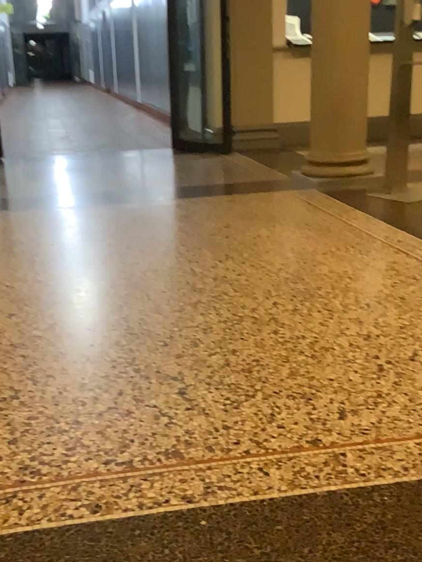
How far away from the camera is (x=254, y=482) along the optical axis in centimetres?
179

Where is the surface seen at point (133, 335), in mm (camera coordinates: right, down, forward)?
(-274, 195, 2743)

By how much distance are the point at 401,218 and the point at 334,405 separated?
8.55ft

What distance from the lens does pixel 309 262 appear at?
11.8 feet

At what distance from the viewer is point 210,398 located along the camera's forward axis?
7.31 feet

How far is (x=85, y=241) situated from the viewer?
414cm

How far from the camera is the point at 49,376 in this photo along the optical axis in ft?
7.90

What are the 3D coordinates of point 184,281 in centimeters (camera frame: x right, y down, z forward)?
(-11, 0, 337)

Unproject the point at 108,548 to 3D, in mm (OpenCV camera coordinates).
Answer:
(-205, 532, 1544)

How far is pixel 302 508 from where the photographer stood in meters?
1.68

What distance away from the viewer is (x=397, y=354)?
8.23ft

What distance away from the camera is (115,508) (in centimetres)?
169

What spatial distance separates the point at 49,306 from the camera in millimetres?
3091
